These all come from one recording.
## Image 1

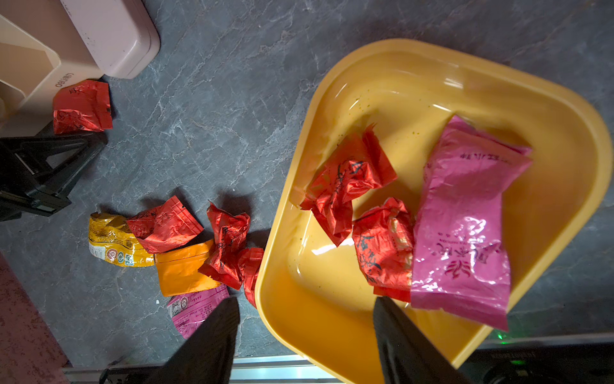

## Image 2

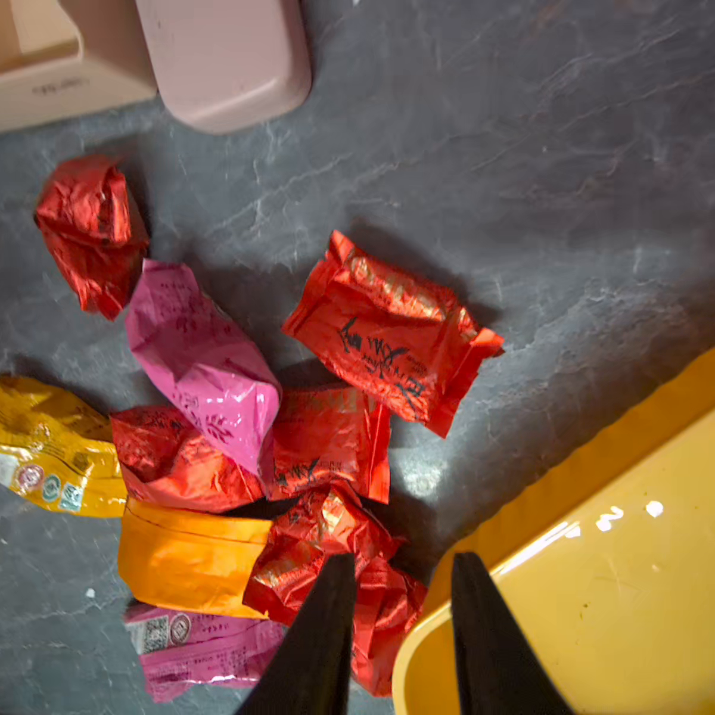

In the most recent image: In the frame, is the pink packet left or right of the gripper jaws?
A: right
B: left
B
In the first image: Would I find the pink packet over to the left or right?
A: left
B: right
B
